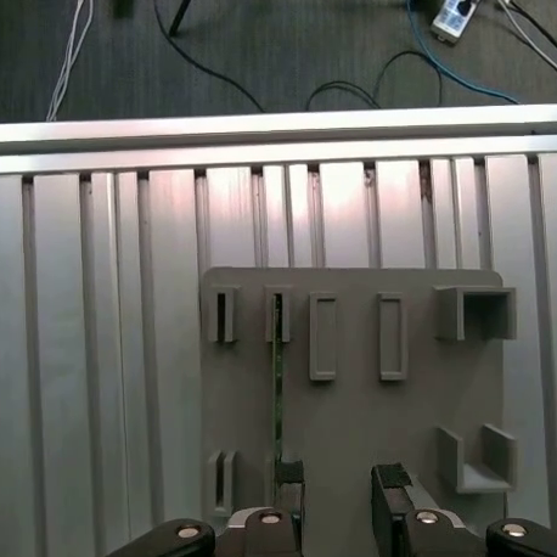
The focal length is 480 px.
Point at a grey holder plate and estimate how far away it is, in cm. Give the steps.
Location: (392, 352)
Endpoints: (203, 425), (500, 425)
Apparent span = 500 − 203 = 297 px
Real span ≈ 20.3 cm
Depth = focal length × real span / apparent span = 480 × 20.3 / 297 = 32.8 cm
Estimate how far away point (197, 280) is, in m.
0.33
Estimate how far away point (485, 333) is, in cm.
32.8
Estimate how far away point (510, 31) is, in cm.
121.6
